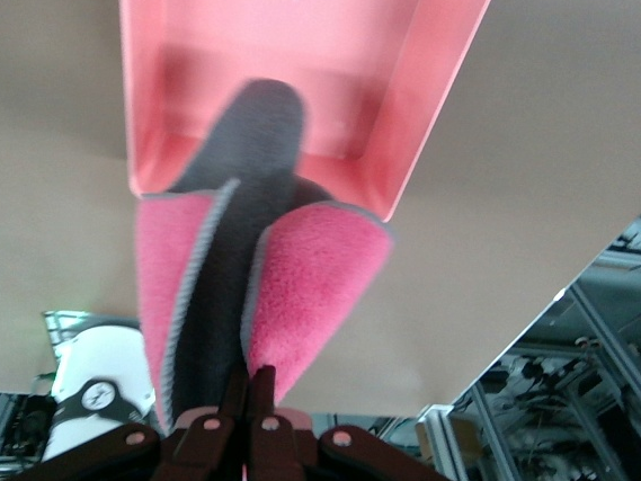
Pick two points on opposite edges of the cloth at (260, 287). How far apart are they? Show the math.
Actual span ~ 9.4 cm
Opposite edges: (157, 193), (324, 345)
Apparent span = sqrt((324 - 157)**2 + (345 - 193)**2) = 226 px
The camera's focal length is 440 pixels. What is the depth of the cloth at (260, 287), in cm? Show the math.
Distance = focal length * actual span / apparent span = 440 * 9.4 / 226 = 18.3 cm
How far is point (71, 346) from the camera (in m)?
0.67
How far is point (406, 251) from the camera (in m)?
0.59
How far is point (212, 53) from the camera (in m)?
0.41
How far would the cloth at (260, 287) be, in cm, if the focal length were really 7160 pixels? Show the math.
Distance = focal length * actual span / apparent span = 7160 * 9.4 / 226 = 297.8 cm
